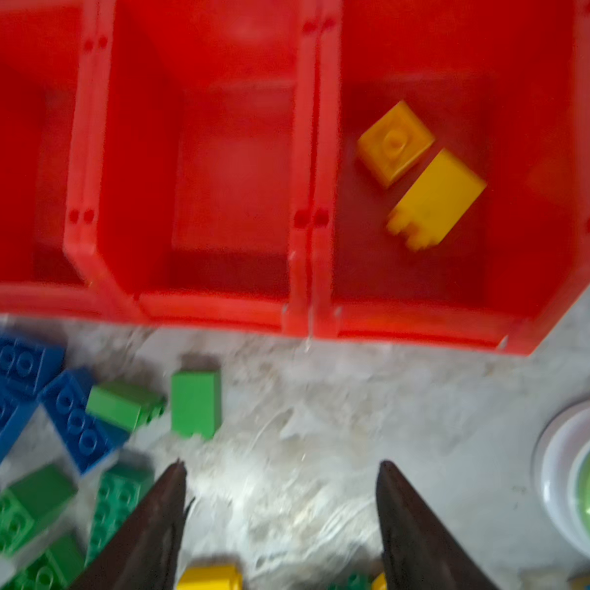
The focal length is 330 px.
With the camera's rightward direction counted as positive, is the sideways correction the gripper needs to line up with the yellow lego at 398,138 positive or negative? positive
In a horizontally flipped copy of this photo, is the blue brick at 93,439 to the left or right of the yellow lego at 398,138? right
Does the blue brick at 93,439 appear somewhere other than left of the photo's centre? no
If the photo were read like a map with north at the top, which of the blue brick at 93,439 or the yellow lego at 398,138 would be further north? the yellow lego
